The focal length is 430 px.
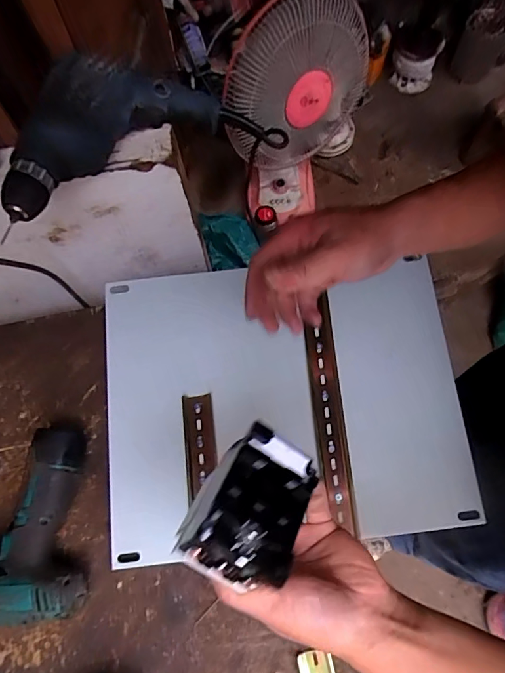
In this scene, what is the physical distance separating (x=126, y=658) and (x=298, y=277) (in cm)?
42.8

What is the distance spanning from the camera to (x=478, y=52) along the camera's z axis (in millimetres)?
1641

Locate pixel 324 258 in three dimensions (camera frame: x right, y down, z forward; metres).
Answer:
(0.052, -0.054, 0.319)

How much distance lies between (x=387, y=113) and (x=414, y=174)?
231 millimetres

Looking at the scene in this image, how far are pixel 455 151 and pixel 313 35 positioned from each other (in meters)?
0.85

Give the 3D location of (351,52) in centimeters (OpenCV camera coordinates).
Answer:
(25.2, -70.1, 117.6)

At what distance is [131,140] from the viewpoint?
1.754 feet

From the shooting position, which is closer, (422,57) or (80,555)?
(80,555)

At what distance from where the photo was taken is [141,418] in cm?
50.7

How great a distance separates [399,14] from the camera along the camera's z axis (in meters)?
1.68

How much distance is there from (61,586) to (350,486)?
12.55 inches

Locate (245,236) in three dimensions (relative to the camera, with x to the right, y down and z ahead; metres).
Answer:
(-0.018, -0.290, 1.359)

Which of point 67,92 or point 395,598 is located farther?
point 67,92

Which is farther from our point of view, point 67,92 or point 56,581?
point 67,92

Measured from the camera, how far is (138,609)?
0.44 meters

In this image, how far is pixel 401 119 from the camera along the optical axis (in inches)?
65.33

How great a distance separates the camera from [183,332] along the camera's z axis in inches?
21.07

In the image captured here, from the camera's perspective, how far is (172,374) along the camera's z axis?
1.696 feet

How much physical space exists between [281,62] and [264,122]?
5.71 inches

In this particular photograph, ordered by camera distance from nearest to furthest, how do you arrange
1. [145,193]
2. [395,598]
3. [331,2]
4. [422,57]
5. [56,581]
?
[395,598] → [56,581] → [145,193] → [331,2] → [422,57]

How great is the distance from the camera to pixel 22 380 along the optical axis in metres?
0.55

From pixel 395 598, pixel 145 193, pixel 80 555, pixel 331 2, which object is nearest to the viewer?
pixel 395 598

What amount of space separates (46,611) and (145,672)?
4.82 inches
